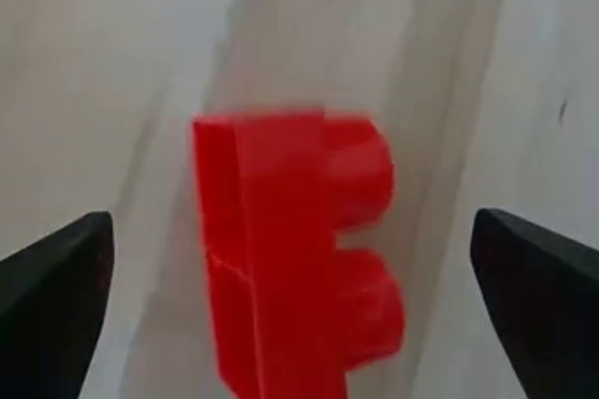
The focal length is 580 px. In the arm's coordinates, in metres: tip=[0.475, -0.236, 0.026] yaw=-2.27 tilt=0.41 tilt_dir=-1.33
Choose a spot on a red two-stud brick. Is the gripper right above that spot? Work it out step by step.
Red two-stud brick: at (295, 262)
Spot straight below the gripper: (296, 232)
Error right in the image ≈ 0.000 m
Error up in the image ≈ -0.006 m
Image right, in the arm's axes = (cos(yaw), sin(yaw)) = (cos(-2.27), sin(-2.27)) = (-0.644, -0.765)
Image up, in the arm's axes = (-sin(yaw), cos(yaw)) = (0.765, -0.644)
Move = error right × image right + error up × image up = 0.000 × (-0.644, -0.765) + (-0.006) × (0.765, -0.644) = (-0.005, 0.004) m
Target = tip + move = (0.475, -0.236) + (-0.005, 0.004) = (0.470, -0.232) m
Distance to move = √((-0.005)² + 0.004²) = 0.006 m
Lined up (within 0.02 m)? 0.006 < 0.02, so yes
